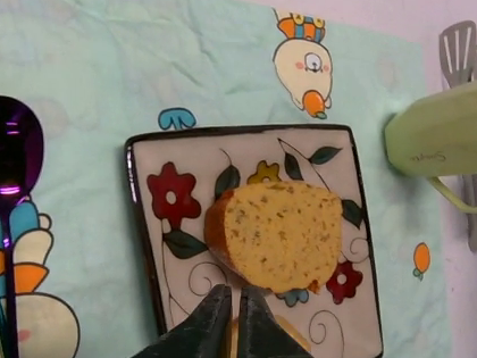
Figure out whether the bread slice at pixel 278,234 lies left or right of the hand.
right

Can you confirm the plate at pixel 153,157 lies to the right of the end effector? True or false?
false

